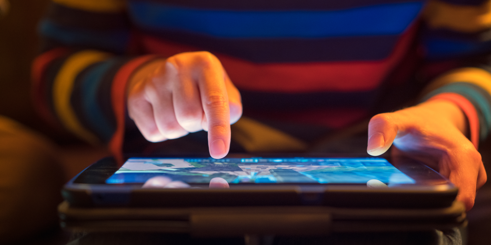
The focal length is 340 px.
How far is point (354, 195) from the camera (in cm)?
19.7
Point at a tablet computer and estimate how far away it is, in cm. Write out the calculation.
Location: (262, 183)
Edge pixels: (68, 183), (457, 190)
Size in pixels = sqrt((457 - 68)^2 + (190 - 183)^2) = 389 px
True size ≈ 24.1 cm
Depth = focal length * true size / size in pixels = 340 * 24.1 / 389 = 21.1 cm
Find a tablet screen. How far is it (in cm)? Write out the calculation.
Location: (260, 169)
Edge pixels: (115, 172), (412, 179)
Size in pixels = sqrt((412 - 115)^2 + (179 - 172)^2) = 297 px
True size ≈ 21.6 cm
Depth = focal length * true size / size in pixels = 340 * 21.6 / 297 = 24.7 cm
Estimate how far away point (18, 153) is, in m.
0.335
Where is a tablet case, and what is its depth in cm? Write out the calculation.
Location: (259, 218)
Edge pixels: (61, 221), (465, 218)
Size in pixels = sqrt((465 - 61)^2 + (221 - 218)^2) = 404 px
True size ≈ 23.1 cm
Depth = focal length * true size / size in pixels = 340 * 23.1 / 404 = 19.4 cm
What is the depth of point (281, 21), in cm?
36.7
